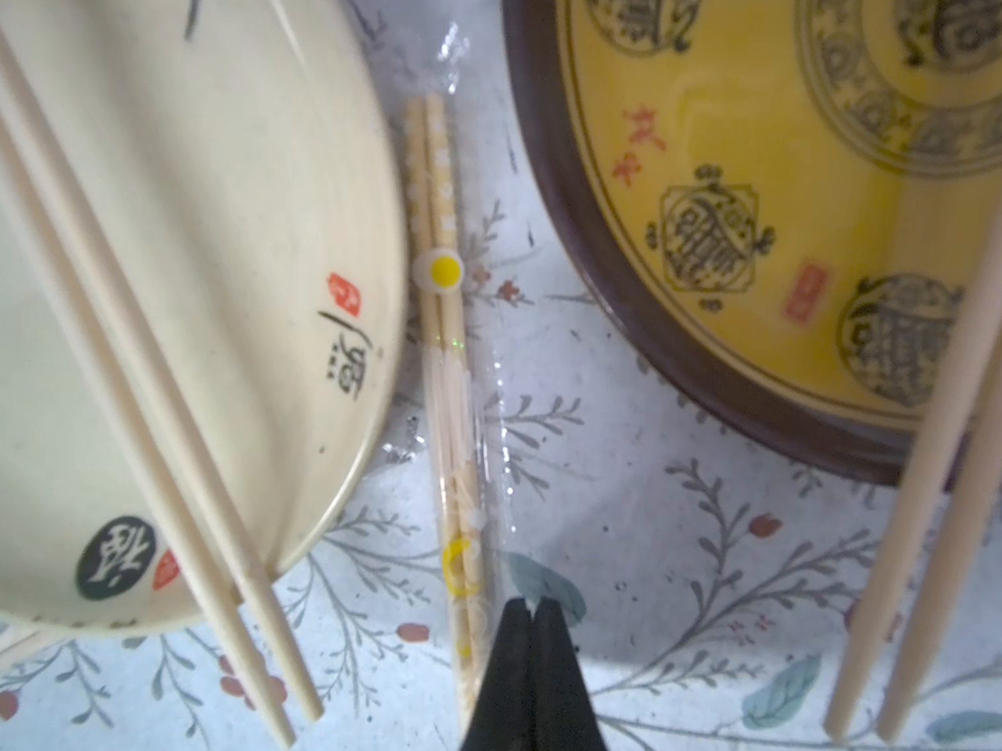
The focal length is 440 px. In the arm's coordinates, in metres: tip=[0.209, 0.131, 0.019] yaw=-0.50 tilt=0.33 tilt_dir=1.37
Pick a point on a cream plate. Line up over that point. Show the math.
Cream plate: pixel (211, 107)
Going straight down, the gripper lands at: (539, 598)
Offset right in the image ≈ -0.065 m
Offset up in the image ≈ 0.101 m
Image right, in the arm's axes = (cos(yaw), sin(yaw)) = (cos(-0.50), sin(-0.50)) = (0.878, -0.479)
Image up, in the arm's axes = (-sin(yaw), cos(yaw)) = (0.479, 0.878)
Move = offset right · image right + offset up · image up = -0.065 · (0.878, -0.479) + 0.101 · (0.479, 0.878) = (-0.009, 0.120) m
Goal = tip + move = (0.209, 0.131) + (-0.009, 0.120) = (0.200, 0.251) m
Length of the move = √((-0.009)² + 0.120²) = 0.120 m
Lined up to begin with (within 0.02 m)? 0.120 ≥ 0.02, so no
